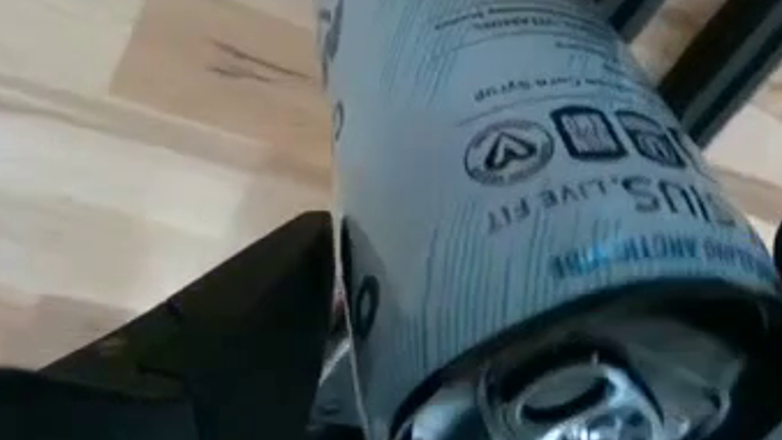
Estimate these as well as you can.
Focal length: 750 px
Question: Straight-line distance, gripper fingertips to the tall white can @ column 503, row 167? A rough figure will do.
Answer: 0.02 m

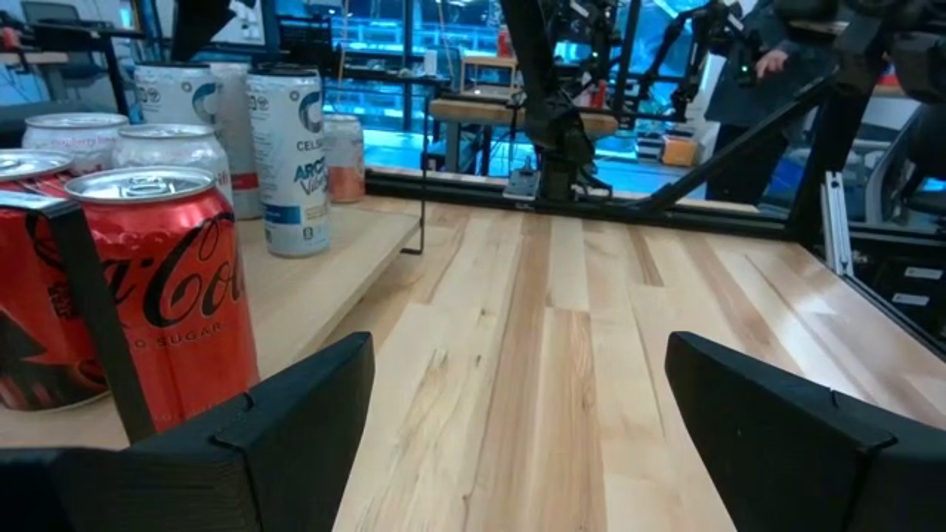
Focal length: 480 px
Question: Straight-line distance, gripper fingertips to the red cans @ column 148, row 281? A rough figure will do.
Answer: 0.16 m

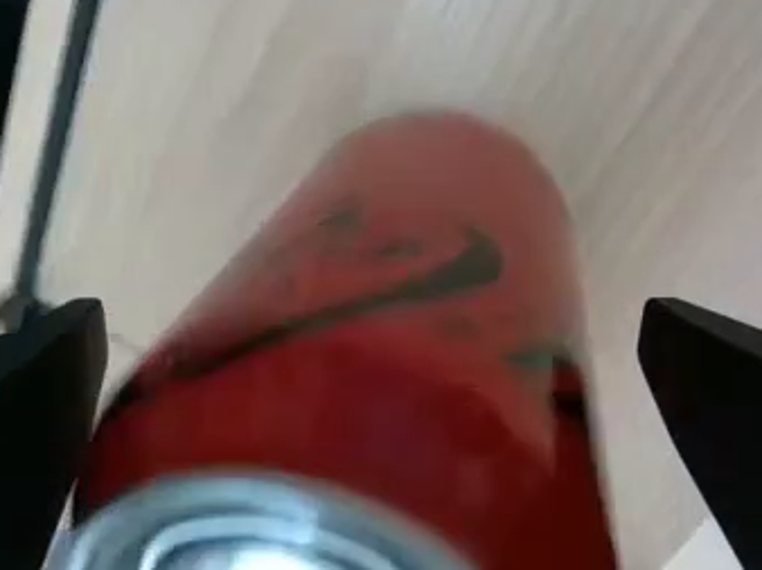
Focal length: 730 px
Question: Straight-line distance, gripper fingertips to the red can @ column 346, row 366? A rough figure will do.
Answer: 0.03 m

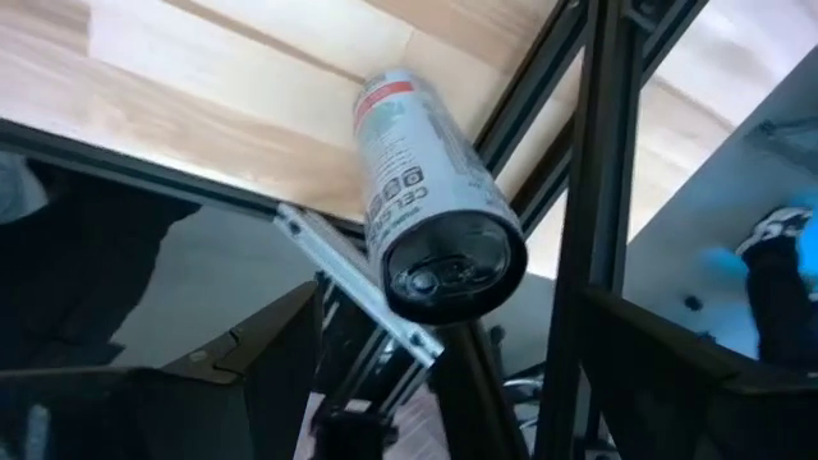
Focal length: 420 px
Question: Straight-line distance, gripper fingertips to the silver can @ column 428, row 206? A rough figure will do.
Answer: 0.03 m

